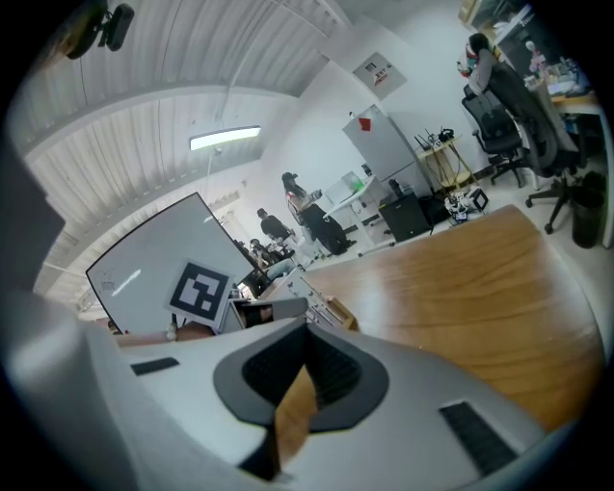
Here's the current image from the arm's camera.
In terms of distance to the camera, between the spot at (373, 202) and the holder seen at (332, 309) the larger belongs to the spot at (373, 202).
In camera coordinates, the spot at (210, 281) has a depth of fourteen centimetres.
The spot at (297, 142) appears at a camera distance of two hundred sixty-two centimetres.
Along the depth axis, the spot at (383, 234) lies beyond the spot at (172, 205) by one hundred thirteen centimetres.
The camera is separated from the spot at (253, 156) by three hundred nineteen centimetres.
